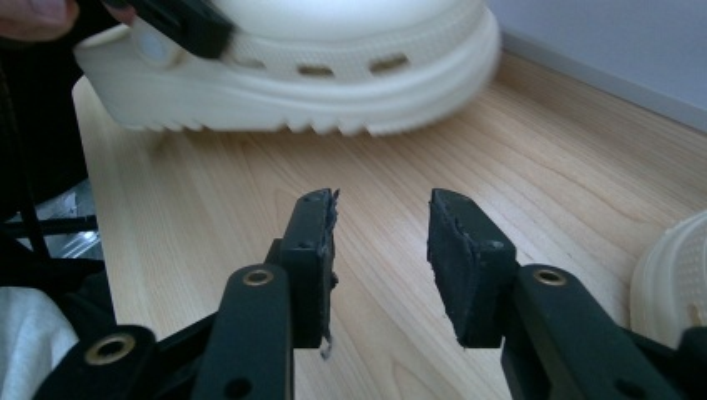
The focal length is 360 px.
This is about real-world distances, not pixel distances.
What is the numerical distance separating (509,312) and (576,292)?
0.56 inches

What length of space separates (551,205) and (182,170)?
0.815 feet

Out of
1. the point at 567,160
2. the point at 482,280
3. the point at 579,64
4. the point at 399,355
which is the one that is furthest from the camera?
the point at 579,64

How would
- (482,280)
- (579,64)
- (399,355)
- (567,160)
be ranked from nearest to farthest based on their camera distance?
(482,280)
(399,355)
(567,160)
(579,64)

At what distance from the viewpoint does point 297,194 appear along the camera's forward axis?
23.1cm

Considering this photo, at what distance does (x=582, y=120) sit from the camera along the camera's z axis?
199 mm

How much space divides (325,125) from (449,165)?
7.5 centimetres

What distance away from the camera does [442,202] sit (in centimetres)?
9.6

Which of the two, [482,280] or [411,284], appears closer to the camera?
[482,280]

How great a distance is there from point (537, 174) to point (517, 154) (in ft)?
0.053

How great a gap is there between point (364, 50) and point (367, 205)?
86 mm

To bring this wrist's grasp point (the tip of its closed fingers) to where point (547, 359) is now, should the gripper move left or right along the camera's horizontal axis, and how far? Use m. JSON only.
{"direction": "right", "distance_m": 0.022}

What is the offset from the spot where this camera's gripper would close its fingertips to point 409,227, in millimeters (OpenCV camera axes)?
(22, 9, 85)

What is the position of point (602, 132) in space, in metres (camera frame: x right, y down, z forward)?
(0.134, -0.036, 0.193)

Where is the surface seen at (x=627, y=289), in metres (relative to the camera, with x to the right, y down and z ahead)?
(0.117, 0.038, 0.153)

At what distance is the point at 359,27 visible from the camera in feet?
0.512

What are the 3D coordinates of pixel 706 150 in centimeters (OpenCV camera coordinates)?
(16.9, -2.3, 17.3)

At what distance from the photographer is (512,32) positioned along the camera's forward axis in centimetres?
23.8

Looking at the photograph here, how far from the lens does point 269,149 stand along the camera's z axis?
25.9 cm

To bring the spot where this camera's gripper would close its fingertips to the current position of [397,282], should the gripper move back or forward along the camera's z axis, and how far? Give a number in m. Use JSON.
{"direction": "forward", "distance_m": 0.071}

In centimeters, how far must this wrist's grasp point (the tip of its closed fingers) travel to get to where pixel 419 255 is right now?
8.2

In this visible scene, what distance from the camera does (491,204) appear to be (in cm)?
19.0

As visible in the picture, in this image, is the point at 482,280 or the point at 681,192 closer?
the point at 482,280

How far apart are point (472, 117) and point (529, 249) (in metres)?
0.089

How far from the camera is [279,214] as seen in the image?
227 mm

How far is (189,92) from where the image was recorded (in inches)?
8.26
